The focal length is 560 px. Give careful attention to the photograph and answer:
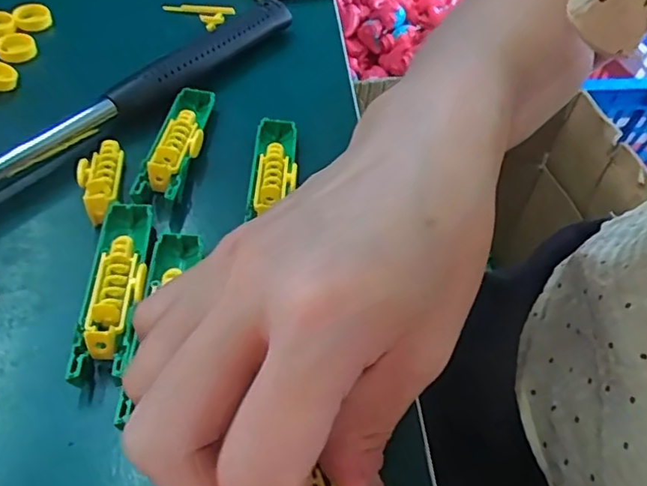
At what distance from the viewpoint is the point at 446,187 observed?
0.493 feet

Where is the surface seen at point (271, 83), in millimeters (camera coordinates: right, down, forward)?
(-29, -90, 312)

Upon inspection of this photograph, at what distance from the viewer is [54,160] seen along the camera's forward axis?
24.1cm

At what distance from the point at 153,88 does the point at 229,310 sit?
0.568 ft

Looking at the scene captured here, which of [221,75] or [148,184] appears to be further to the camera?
[221,75]

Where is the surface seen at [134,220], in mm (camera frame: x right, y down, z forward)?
(-79, -9, 231)

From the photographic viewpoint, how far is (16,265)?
0.707ft

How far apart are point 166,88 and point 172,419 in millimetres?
192

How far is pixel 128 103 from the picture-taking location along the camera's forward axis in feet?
0.857

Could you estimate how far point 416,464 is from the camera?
0.596 ft

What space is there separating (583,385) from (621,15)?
7.63 inches

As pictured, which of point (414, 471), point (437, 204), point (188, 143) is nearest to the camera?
point (437, 204)

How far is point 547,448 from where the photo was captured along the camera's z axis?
316mm

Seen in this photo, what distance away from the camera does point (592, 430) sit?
29.0cm

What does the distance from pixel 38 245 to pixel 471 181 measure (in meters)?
0.172

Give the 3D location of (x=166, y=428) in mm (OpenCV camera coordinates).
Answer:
(-35, 42, 125)

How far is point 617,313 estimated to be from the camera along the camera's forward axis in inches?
11.60

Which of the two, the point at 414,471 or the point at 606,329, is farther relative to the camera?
the point at 606,329

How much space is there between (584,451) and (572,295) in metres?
0.099

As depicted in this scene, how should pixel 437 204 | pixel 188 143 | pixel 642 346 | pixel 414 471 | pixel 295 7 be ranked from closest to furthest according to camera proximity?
pixel 437 204, pixel 414 471, pixel 188 143, pixel 642 346, pixel 295 7

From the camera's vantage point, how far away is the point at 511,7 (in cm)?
24.5

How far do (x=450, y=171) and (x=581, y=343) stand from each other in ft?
0.713

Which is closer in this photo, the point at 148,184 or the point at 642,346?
the point at 148,184
